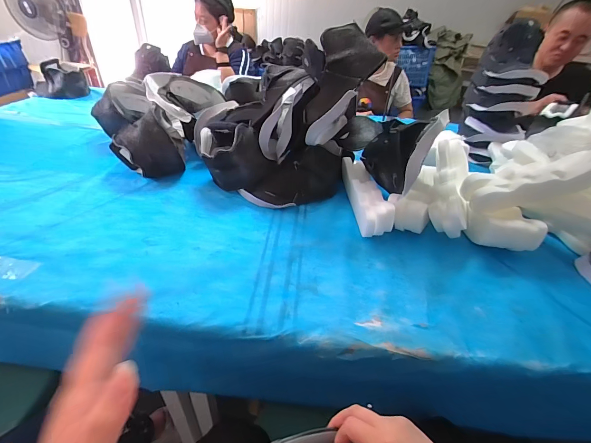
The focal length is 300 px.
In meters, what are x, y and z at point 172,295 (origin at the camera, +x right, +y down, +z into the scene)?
(-0.213, 0.127, 0.524)

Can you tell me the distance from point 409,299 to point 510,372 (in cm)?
17.5

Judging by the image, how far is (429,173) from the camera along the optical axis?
2.453 feet

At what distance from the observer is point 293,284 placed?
22.20 inches

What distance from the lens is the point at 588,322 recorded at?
50.8cm

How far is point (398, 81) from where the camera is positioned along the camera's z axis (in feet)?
5.055

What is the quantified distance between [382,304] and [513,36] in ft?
2.983

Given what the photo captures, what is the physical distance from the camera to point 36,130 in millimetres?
1019

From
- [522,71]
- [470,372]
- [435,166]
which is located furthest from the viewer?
[522,71]

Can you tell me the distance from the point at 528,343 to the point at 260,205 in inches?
23.00

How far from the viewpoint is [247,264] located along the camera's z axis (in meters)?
0.600

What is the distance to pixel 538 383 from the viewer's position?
486 mm

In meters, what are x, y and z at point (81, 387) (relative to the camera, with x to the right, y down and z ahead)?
(-0.141, 0.109, 0.199)

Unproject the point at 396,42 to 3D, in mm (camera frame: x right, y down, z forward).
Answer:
(480, -846, 1436)

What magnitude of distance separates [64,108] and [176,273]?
107.3 cm

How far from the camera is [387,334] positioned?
486mm

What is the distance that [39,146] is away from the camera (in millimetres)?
928

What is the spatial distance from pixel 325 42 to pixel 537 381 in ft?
2.377

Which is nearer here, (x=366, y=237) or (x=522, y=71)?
(x=366, y=237)

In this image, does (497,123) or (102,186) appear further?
(497,123)

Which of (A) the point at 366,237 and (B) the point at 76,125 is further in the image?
(B) the point at 76,125

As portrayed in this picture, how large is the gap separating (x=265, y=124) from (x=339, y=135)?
0.220 metres

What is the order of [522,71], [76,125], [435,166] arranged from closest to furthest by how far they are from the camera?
1. [435,166]
2. [522,71]
3. [76,125]
